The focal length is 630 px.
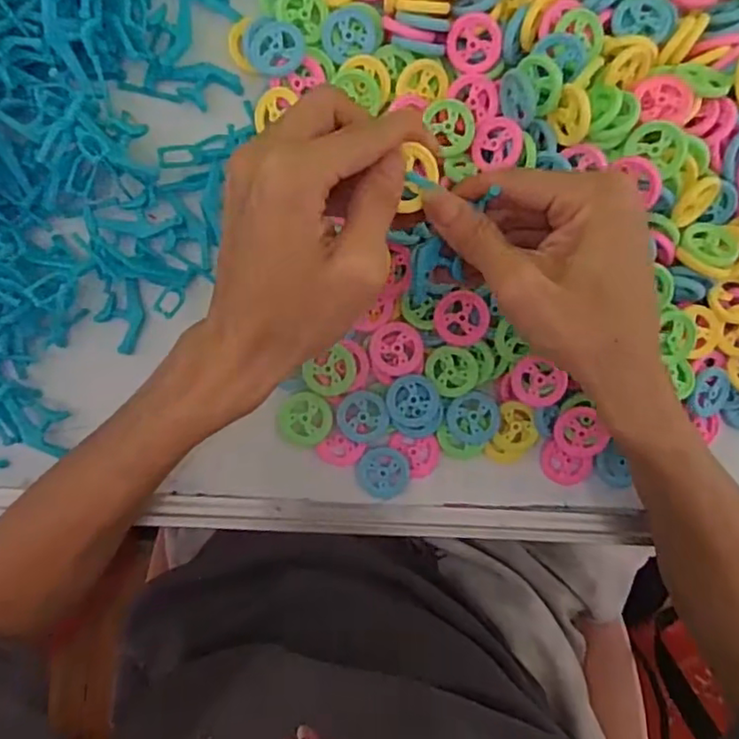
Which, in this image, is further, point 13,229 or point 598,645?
point 598,645

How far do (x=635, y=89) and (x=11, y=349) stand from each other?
359mm

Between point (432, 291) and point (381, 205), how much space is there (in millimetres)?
111

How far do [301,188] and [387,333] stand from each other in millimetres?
131

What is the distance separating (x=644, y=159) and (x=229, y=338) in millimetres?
229

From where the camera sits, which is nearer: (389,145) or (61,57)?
(389,145)

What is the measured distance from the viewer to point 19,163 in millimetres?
327

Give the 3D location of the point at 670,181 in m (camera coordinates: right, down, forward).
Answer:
(0.156, -0.098, 0.326)

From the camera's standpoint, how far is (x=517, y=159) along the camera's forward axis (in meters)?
0.335

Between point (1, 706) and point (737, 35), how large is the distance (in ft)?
1.616

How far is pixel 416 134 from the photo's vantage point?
0.877 feet

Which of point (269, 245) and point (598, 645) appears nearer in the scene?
point (269, 245)

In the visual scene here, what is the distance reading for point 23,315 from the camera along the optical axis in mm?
340

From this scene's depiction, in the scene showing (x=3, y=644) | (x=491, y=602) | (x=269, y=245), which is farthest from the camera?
(x=491, y=602)

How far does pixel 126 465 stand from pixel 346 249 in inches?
5.51

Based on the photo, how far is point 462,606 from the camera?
1.559ft

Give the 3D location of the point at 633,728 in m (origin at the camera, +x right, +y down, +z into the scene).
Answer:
(0.210, 0.286, 0.500)

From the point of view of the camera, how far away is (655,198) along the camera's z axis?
0.323 m

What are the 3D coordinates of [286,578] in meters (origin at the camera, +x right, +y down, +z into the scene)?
(-0.064, 0.162, 0.489)

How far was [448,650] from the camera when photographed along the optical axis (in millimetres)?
452

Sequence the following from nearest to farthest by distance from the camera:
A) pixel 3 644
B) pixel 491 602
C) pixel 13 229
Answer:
1. pixel 3 644
2. pixel 13 229
3. pixel 491 602

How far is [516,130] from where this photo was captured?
1.094 feet

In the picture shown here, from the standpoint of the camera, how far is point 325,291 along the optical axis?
0.240 m
